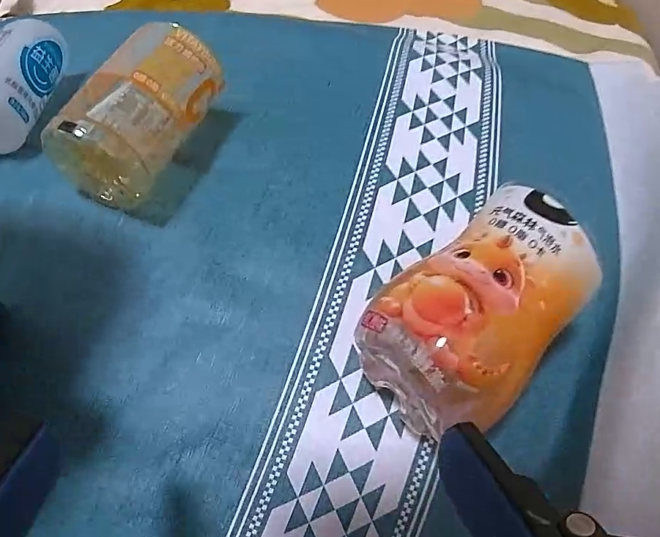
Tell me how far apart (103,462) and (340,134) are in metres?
0.19

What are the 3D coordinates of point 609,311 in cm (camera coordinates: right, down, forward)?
(13.7, 1.7, 18.6)

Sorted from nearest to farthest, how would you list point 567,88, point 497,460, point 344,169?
1. point 497,460
2. point 344,169
3. point 567,88

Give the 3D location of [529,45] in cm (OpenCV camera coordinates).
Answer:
(29.0, -30.7, 53.0)

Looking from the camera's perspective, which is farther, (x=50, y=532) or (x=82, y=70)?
(x=82, y=70)

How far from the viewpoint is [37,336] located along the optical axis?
178 mm

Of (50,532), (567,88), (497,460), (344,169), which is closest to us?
(497,460)

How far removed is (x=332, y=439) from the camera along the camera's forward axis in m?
0.17

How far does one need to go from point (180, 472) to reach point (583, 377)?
17.6cm

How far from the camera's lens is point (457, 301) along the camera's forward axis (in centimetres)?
12.9

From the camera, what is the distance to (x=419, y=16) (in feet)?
1.84

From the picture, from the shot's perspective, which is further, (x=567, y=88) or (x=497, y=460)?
(x=567, y=88)

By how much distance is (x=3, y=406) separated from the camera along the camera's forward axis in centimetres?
16.2

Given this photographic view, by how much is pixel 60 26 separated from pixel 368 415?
37.3 centimetres

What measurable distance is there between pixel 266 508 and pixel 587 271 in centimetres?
14.6

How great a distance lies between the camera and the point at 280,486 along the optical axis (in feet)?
0.51

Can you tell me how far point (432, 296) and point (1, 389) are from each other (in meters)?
0.19

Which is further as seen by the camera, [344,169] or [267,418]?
[344,169]

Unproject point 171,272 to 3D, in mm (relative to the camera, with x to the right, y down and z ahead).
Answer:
(-71, 1, 193)

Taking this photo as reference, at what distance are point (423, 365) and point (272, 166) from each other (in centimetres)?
13.4

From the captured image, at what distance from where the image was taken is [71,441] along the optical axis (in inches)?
6.24

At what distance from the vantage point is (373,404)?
0.17 metres

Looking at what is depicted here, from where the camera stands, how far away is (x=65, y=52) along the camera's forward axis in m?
0.23
